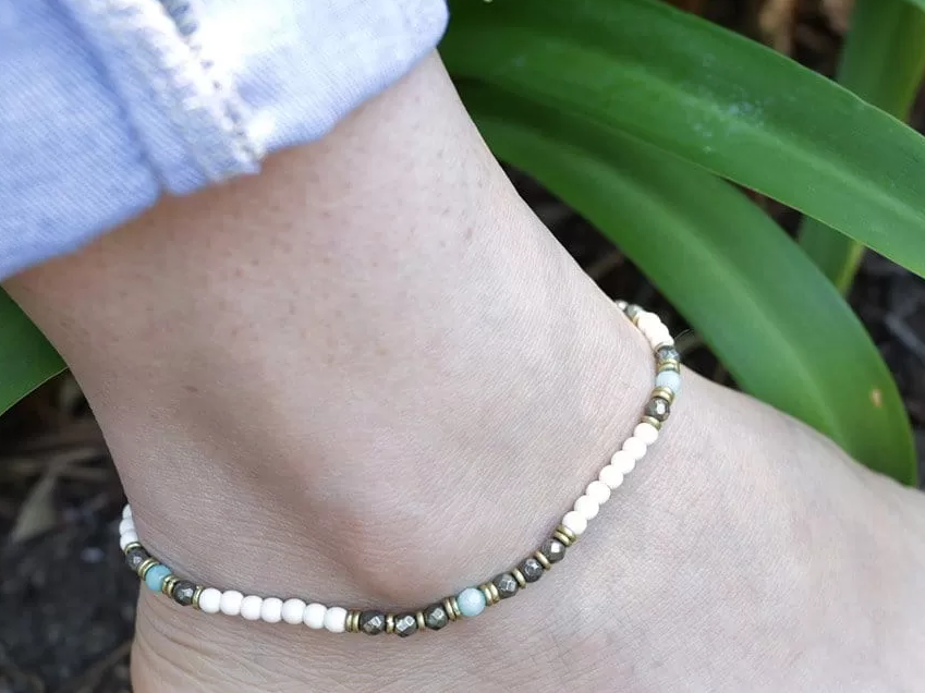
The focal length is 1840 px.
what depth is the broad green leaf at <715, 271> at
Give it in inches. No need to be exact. 16 inches
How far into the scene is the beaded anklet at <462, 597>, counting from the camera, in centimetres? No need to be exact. 35 centimetres
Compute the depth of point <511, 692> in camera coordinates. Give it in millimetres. 371 millimetres
